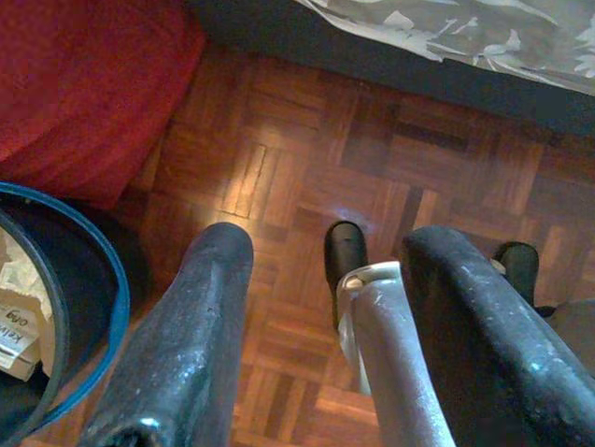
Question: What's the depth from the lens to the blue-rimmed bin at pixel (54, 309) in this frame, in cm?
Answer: 36.3

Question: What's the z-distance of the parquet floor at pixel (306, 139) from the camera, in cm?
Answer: 64.1

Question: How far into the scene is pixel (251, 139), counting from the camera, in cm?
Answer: 64.1

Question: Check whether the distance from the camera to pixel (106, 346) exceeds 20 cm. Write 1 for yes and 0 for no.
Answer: 1

